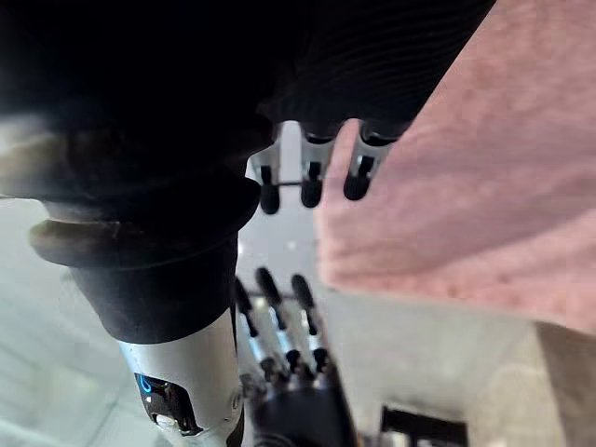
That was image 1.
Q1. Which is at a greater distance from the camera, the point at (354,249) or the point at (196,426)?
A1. The point at (354,249)

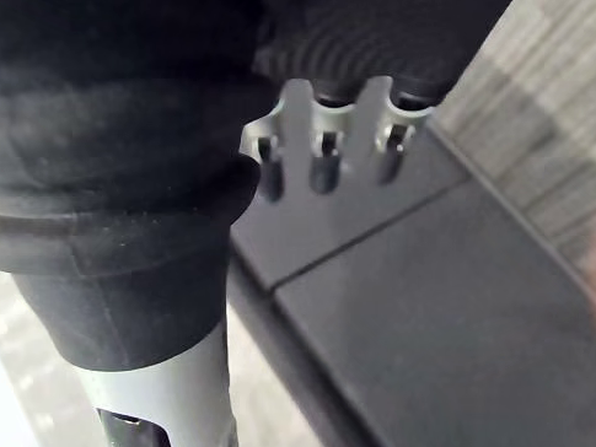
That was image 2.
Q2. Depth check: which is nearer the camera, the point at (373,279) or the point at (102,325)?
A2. The point at (102,325)

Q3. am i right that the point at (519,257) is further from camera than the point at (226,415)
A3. Yep

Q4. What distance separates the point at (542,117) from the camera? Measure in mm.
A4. 599mm

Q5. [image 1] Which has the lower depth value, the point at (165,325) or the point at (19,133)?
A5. The point at (19,133)

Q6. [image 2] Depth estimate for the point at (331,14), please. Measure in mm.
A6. 68mm

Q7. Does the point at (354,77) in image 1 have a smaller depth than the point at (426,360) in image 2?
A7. Yep

